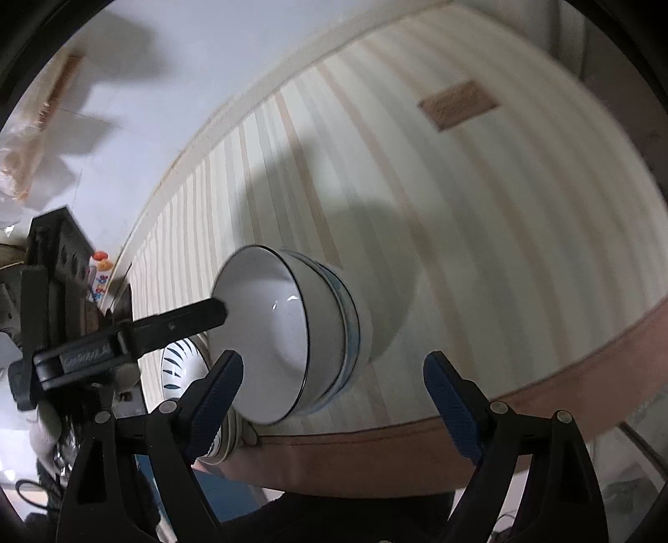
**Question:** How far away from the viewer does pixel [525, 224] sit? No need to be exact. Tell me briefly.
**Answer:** Approximately 160 millimetres.

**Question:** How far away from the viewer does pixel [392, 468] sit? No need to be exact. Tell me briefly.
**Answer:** Approximately 189 millimetres.

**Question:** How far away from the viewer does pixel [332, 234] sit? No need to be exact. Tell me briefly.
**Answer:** Approximately 251 millimetres.

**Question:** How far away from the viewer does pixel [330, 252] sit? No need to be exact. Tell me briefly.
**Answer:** Approximately 250 millimetres.

